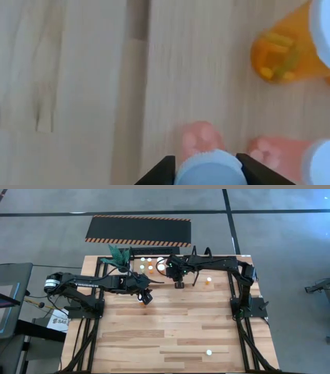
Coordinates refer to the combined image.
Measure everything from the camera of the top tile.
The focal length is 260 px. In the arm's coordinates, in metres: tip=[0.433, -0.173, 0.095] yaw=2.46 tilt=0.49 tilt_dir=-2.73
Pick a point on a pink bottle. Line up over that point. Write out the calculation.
Pink bottle: pixel (204, 175)
Going straight down, the gripper lands at: (203, 165)
Gap right in the image ≈ -0.008 m
Gap up in the image ≈ 0.000 m
Image right, in the arm's axes = (cos(yaw), sin(yaw)) = (cos(2.46), sin(2.46)) = (-0.777, 0.630)
Image up, in the arm's axes = (-sin(yaw), cos(yaw)) = (-0.630, -0.777)
Move = gap right × image right + gap up × image up = -0.008 × (-0.777, 0.630) + 0.000 × (-0.630, -0.777) = (0.006, -0.005) m
Goal = tip + move = (0.433, -0.173) + (0.006, -0.005) = (0.439, -0.178) m
Length of the move = √(0.006² + (-0.005)²) = 0.008 m
Lined up already (within 0.02 m)? 0.008 < 0.02, so yes
